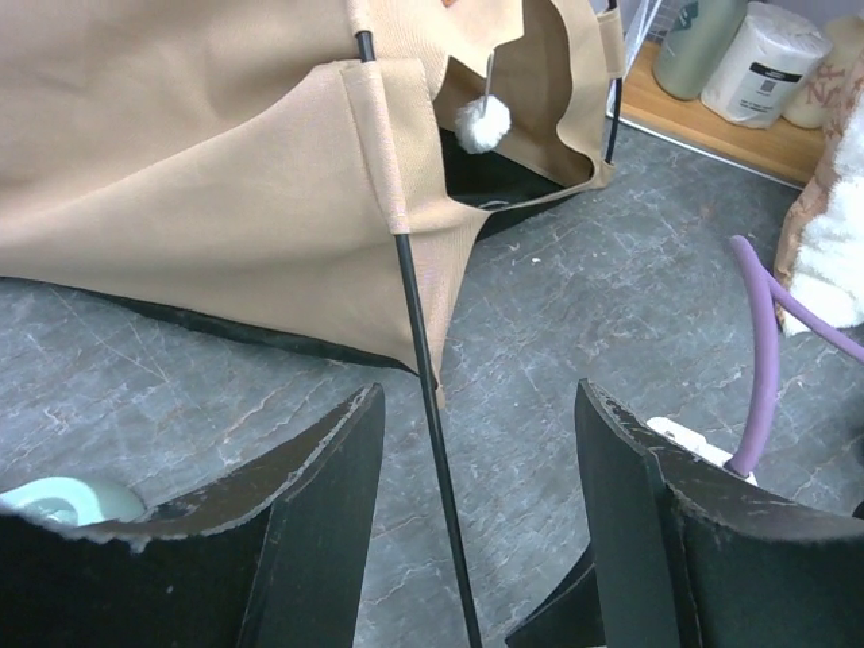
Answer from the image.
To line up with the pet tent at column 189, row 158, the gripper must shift left.
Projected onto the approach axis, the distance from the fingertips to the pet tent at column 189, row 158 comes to 161 millimetres.
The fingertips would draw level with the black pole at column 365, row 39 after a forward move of 162 millimetres.
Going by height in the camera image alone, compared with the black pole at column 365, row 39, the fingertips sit lower.
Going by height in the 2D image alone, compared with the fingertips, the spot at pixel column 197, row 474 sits lower.
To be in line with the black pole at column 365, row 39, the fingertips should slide 48 millimetres left.
